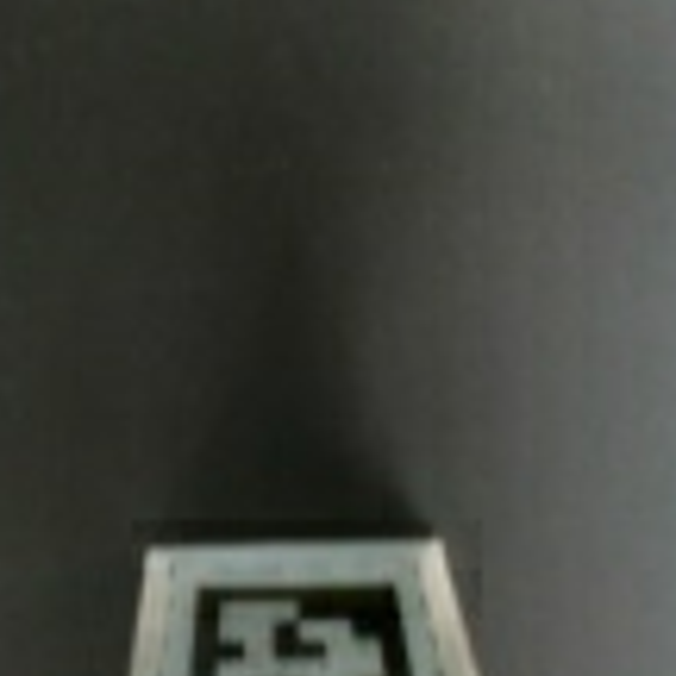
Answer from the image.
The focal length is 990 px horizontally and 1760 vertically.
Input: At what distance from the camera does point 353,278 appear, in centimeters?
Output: 9.9 cm
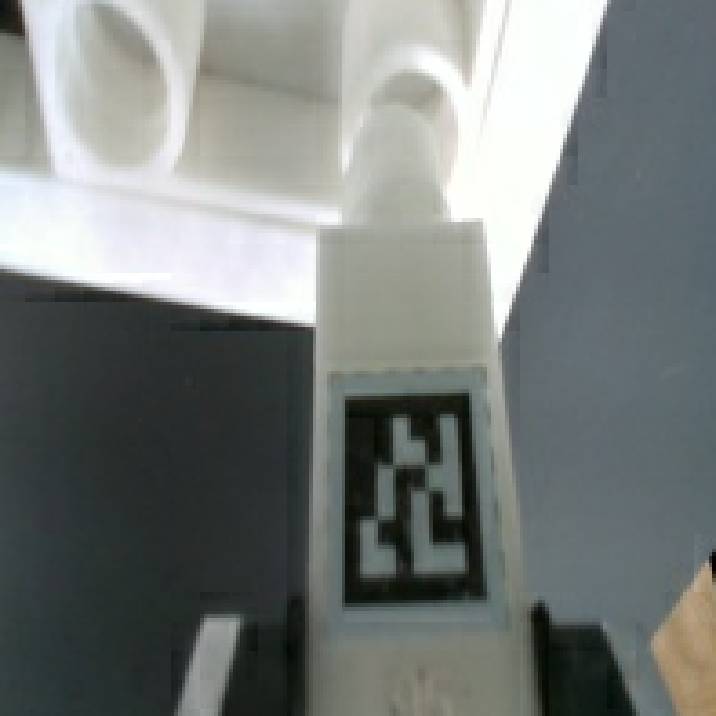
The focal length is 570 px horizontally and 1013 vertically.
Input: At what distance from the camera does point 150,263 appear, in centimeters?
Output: 15.4 cm
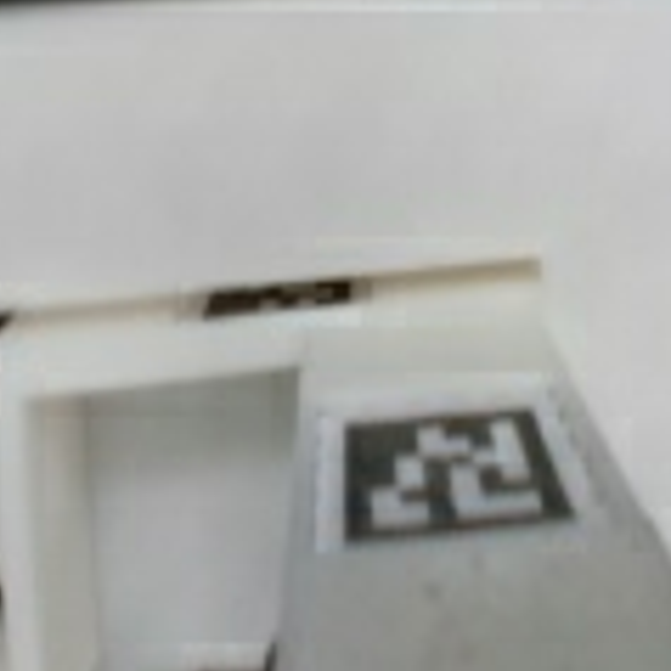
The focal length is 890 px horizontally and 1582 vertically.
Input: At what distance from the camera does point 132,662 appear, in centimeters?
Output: 14.9 cm
